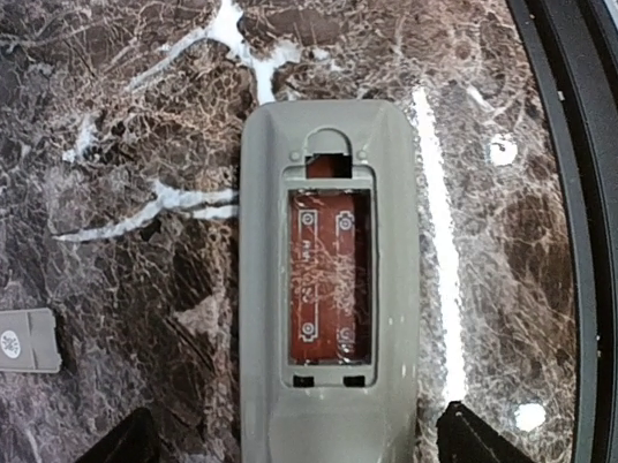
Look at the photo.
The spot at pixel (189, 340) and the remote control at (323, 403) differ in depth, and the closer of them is the remote control at (323, 403).
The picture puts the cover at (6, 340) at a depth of 4.6 in.
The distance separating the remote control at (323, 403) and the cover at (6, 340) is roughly 4.8 in.
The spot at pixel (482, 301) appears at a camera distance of 4.6 in.
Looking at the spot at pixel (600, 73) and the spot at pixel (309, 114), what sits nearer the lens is the spot at pixel (309, 114).
